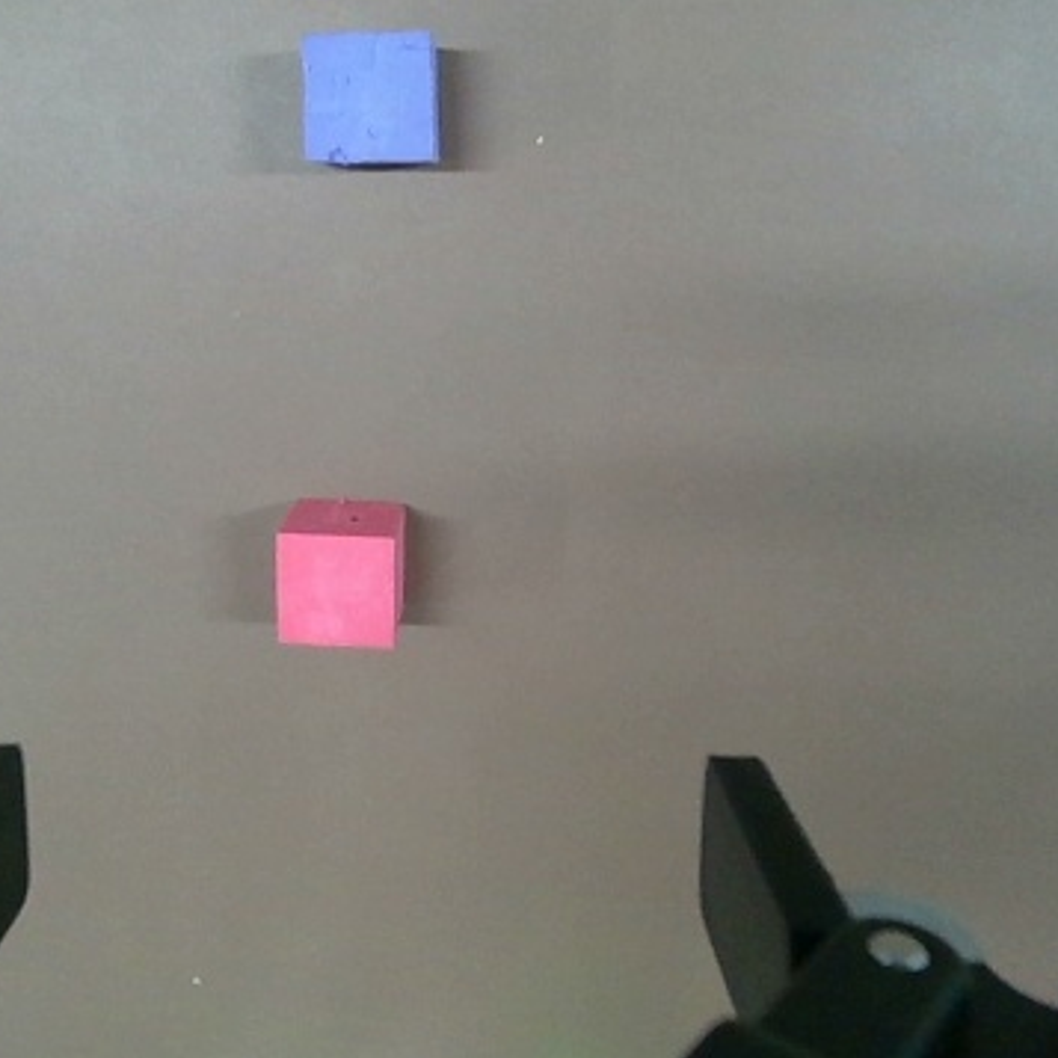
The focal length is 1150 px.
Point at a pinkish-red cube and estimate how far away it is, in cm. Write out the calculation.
Pixel: (339, 570)
Edges: (340, 499), (340, 647)
Apparent size = 647 - 499 = 148 px
Real size ~ 7.9 cm
Distance = focal length * real size / apparent size = 1150 * 7.9 / 148 = 61.4 cm
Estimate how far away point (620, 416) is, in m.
0.616
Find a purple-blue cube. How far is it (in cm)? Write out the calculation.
Pixel: (368, 96)
Edges: (303, 99), (440, 99)
Apparent size = 440 - 303 = 137 px
Real size ~ 6.4 cm
Distance = focal length * real size / apparent size = 1150 * 6.4 / 137 = 53.7 cm
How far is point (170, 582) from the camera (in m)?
0.646
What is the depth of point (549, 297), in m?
0.607
